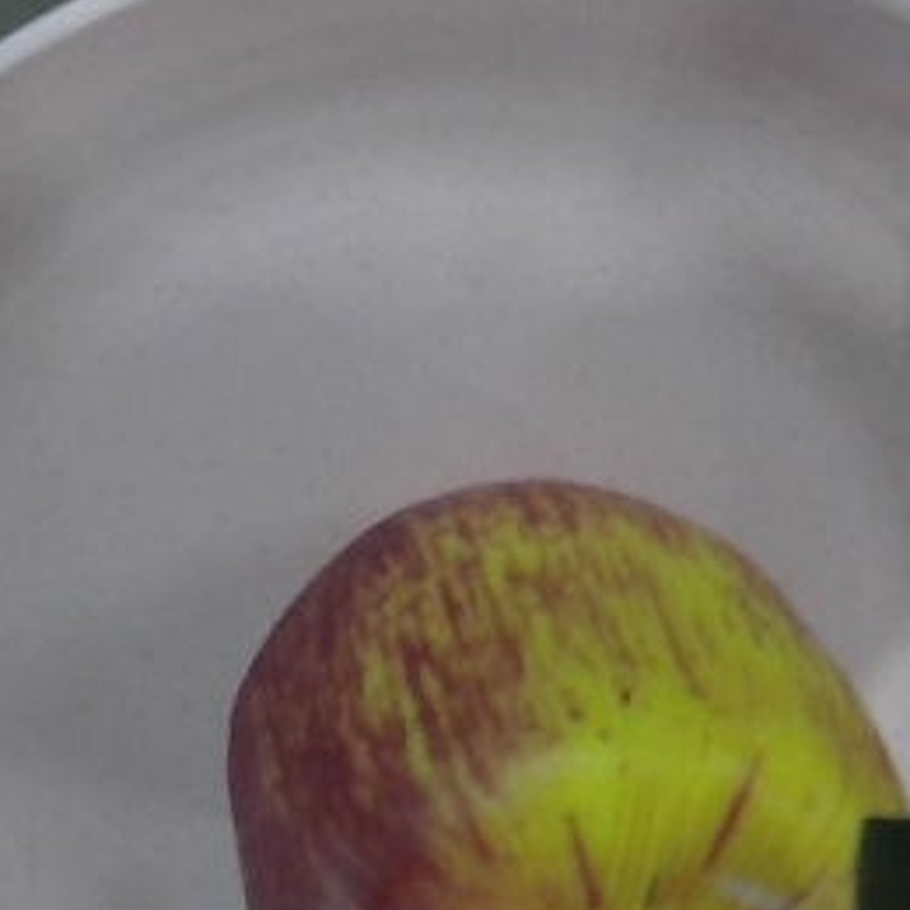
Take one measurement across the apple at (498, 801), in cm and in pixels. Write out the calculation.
Real size ≈ 6.8 cm
Opposite edges: (232, 801), (904, 801)
Apparent size = 904 - 232 = 672 px
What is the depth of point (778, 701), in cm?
15.4
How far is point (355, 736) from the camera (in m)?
0.160
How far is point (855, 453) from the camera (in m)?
0.207
